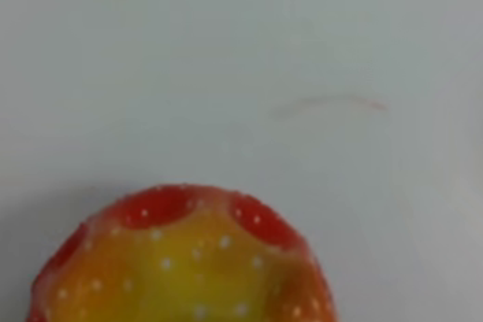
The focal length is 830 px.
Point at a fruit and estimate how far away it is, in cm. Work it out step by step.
Position in the image: (182, 296)
Endpoints: (32, 295), (330, 295)
Apparent size = 330 - 32 = 298 px
Physical size ~ 5.9 cm
Distance = focal length * physical size / apparent size = 830 * 5.9 / 298 = 16.4 cm
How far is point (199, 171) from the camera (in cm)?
21.5
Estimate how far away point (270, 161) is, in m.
0.218
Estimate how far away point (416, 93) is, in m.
0.226
